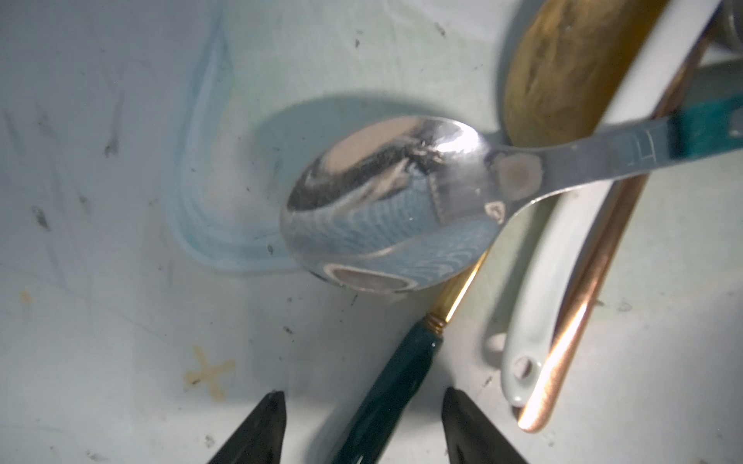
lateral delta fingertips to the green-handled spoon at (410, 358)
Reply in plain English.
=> Should be 0.016 metres to the right.
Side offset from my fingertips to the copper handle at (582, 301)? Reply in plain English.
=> Around 0.067 metres to the right.
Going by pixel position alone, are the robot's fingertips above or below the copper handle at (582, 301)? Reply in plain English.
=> In the photo, the robot's fingertips are below the copper handle at (582, 301).
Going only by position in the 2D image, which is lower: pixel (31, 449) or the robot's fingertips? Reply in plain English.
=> Pixel (31, 449) is lower in the 2D image.
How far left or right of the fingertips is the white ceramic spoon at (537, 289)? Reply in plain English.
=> Approximately 0.053 metres to the right.
